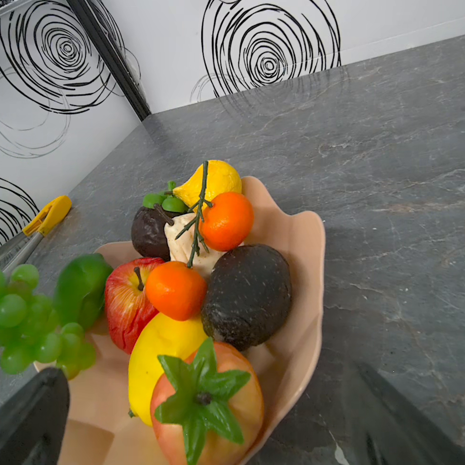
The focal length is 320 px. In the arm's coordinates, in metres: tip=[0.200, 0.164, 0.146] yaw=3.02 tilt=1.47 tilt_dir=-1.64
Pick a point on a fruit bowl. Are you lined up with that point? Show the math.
Fruit bowl: pixel (111, 452)
Spot straight below the gripper: below the image
Offset right in the image ≈ -0.122 m
Offset up in the image ≈ 0.040 m
Image right, in the arm's axes = (cos(yaw), sin(yaw)) = (cos(3.02), sin(3.02)) = (-0.993, 0.121)
Image up, in the arm's axes = (-sin(yaw), cos(yaw)) = (-0.121, -0.993)
Move = offset right × image right + offset up × image up = -0.122 × (-0.993, 0.121) + 0.040 × (-0.121, -0.993) = (0.116, -0.054) m
Target = tip + move = (0.200, 0.164) + (0.116, -0.054) = (0.316, 0.110) m
Length of the move = √(0.116² + (-0.054)²) = 0.128 m
Lined up (within 0.02 m)? 0.128 ≥ 0.02, so no
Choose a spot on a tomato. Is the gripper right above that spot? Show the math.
Tomato: pixel (222, 452)
Spot straight below the gripper: below the image
Offset right in the image ≈ -0.026 m
Offset up in the image ≈ 0.010 m
Image right, in the arm's axes = (cos(yaw), sin(yaw)) = (cos(3.02), sin(3.02)) = (-0.993, 0.121)
Image up, in the arm's axes = (-sin(yaw), cos(yaw)) = (-0.121, -0.993)
Move = offset right × image right + offset up × image up = -0.026 × (-0.993, 0.121) + 0.010 × (-0.121, -0.993) = (0.025, -0.013) m
Target = tip + move = (0.200, 0.164) + (0.025, -0.013) = (0.225, 0.151) m
Length of the move = √(0.025² + (-0.013)²) = 0.028 m
Lined up (within 0.02 m)? 0.028 ≥ 0.02, so no
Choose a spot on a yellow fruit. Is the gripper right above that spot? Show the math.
Yellow fruit: pixel (168, 337)
Spot straight below the gripper: below the image
Offset right in the image ≈ -0.067 m
Offset up in the image ≈ 0.084 m
Image right, in the arm's axes = (cos(yaw), sin(yaw)) = (cos(3.02), sin(3.02)) = (-0.993, 0.121)
Image up, in the arm's axes = (-sin(yaw), cos(yaw)) = (-0.121, -0.993)
Move = offset right × image right + offset up × image up = -0.067 × (-0.993, 0.121) + 0.084 × (-0.121, -0.993) = (0.056, -0.092) m
Target = tip + move = (0.200, 0.164) + (0.056, -0.092) = (0.256, 0.072) m
Length of the move = √(0.056² + (-0.092)²) = 0.108 m
Lined up (within 0.02 m)? 0.108 ≥ 0.02, so no
